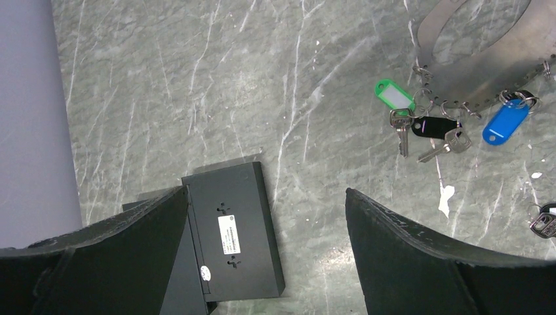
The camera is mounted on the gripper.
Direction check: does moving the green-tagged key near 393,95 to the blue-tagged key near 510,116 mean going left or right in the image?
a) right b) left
a)
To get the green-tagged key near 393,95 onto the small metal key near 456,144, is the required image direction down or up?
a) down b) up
a)
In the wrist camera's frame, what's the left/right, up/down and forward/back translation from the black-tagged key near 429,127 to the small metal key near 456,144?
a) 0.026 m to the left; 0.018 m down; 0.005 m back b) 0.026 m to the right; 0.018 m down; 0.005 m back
b)
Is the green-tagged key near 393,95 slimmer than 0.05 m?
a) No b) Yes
b)
